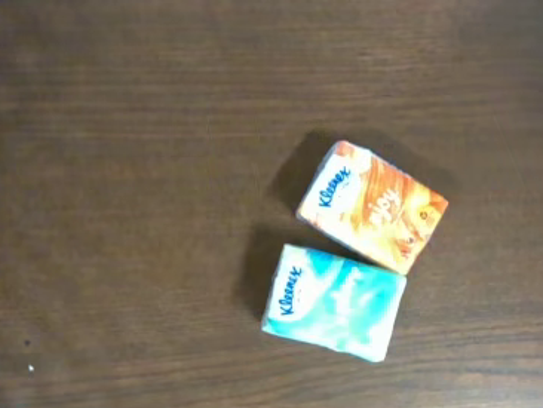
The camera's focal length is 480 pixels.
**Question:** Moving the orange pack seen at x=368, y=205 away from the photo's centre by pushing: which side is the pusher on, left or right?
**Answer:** Left

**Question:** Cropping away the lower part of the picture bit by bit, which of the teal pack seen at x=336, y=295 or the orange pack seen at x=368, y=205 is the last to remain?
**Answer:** The orange pack

